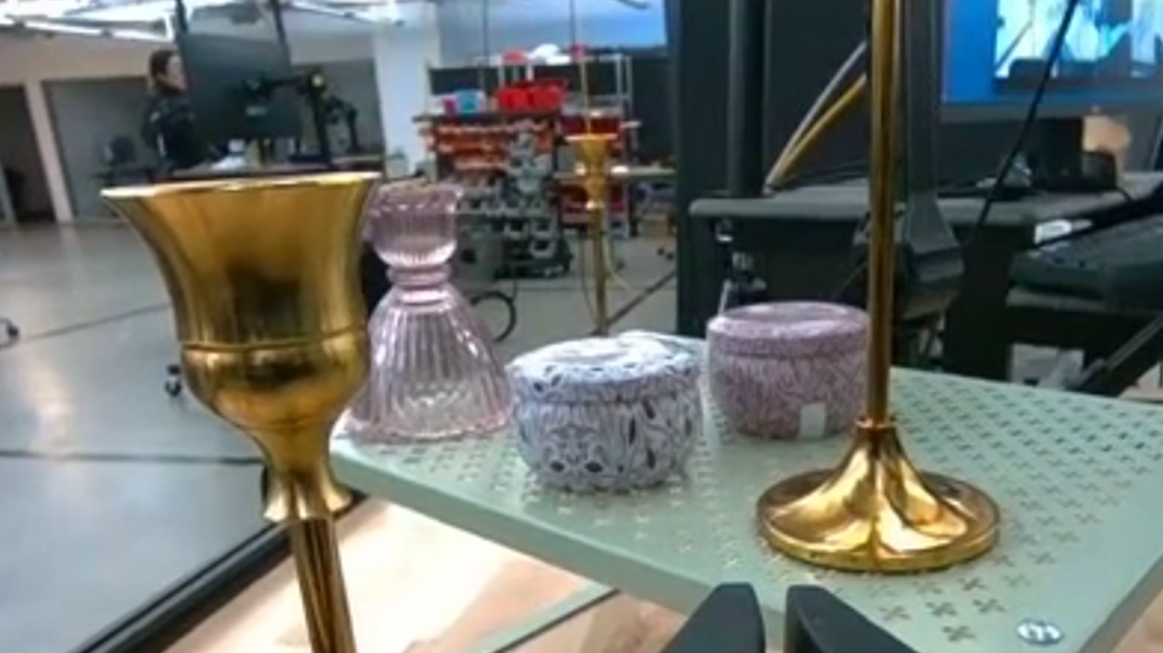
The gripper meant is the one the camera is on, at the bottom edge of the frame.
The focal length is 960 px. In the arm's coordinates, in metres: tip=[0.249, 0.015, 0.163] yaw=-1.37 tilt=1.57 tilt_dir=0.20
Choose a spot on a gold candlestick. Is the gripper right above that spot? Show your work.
Gold candlestick: pixel (876, 517)
Where the gripper would land: below the image
Offset right in the image ≈ 0.037 m
Offset up in the image ≈ 0.133 m
Image right, in the arm's axes = (cos(yaw), sin(yaw)) = (cos(-1.37), sin(-1.37)) = (0.199, -0.980)
Image up, in the arm's axes = (-sin(yaw), cos(yaw)) = (0.980, 0.199)
Move = offset right × image right + offset up × image up = 0.037 × (0.199, -0.980) + 0.133 × (0.980, 0.199) = (0.138, -0.010) m
Goal = tip + move = (0.249, 0.015) + (0.138, -0.010) = (0.387, 0.005) m
Length of the move = √(0.138² + (-0.010)²) = 0.138 m
Lined up (within 0.02 m)? 0.138 ≥ 0.02, so no
